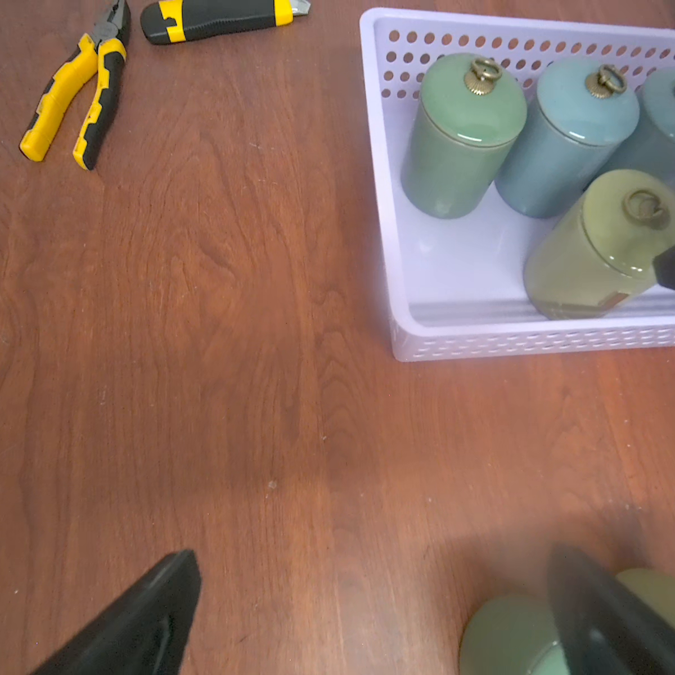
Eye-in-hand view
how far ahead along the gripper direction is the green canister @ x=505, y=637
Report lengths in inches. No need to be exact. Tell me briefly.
Approximately 2in.

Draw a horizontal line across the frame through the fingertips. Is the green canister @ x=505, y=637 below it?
Yes.

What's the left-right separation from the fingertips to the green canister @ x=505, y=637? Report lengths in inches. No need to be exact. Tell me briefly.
3in right to line up with the green canister @ x=505, y=637.

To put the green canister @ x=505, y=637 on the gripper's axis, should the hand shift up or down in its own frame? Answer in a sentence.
In gripper coordinates, pointing straight at the green canister @ x=505, y=637 requires the gripper to move down.

